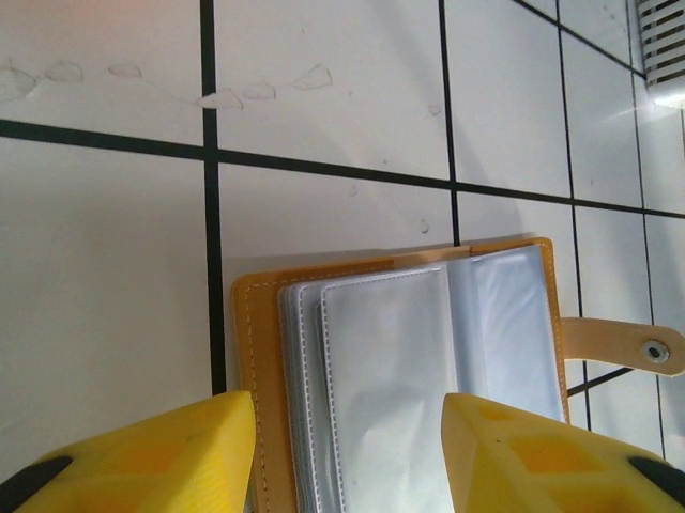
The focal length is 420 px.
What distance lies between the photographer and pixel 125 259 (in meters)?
0.100

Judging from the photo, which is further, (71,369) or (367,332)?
(367,332)

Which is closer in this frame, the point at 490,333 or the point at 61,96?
the point at 61,96

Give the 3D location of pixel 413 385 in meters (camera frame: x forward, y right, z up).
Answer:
(0.141, 0.024, -0.042)

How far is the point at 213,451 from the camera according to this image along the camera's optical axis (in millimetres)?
67

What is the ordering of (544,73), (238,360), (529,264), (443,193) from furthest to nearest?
(544,73), (529,264), (443,193), (238,360)

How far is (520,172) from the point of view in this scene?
7.92 inches

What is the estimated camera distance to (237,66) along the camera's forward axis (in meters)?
0.120

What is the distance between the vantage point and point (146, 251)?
10.3 cm

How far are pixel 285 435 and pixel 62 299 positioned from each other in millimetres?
66

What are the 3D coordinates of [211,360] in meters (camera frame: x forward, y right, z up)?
(0.111, -0.034, -0.027)

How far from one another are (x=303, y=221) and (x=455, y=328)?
0.234ft

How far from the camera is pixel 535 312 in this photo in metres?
0.190

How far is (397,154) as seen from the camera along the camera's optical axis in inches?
6.08

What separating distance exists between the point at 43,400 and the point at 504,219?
178mm

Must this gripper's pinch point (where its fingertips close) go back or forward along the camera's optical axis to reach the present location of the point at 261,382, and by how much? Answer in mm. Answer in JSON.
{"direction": "forward", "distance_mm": 21}

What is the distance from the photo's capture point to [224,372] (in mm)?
113

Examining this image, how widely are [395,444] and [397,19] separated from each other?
15.2 centimetres

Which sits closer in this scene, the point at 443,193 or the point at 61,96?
the point at 61,96

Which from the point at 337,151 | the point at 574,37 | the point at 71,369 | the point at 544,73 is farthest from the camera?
the point at 574,37

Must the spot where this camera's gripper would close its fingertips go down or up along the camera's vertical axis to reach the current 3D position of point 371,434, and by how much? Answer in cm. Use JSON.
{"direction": "down", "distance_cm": 1.9}

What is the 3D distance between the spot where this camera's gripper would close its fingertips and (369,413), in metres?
0.038

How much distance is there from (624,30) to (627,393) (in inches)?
9.56

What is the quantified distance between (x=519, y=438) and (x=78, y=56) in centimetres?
12.2

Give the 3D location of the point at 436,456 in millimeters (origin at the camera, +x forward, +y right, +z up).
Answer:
(145, 33, -68)

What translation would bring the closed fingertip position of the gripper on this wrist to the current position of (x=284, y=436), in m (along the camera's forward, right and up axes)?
(0.024, -0.017, -0.015)

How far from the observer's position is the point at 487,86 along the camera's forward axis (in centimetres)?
19.1
